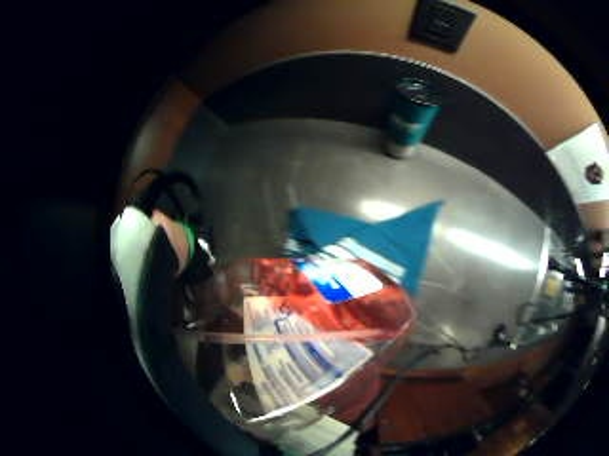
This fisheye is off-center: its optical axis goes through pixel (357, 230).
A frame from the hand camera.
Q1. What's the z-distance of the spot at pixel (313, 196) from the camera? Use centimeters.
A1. 36.0

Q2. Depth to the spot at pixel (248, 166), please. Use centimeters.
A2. 37.8

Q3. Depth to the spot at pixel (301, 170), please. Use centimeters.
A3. 36.8

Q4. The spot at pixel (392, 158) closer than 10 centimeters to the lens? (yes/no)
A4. No.

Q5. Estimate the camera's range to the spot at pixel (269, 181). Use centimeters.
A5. 37.1

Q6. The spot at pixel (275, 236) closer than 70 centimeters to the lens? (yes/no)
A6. Yes.

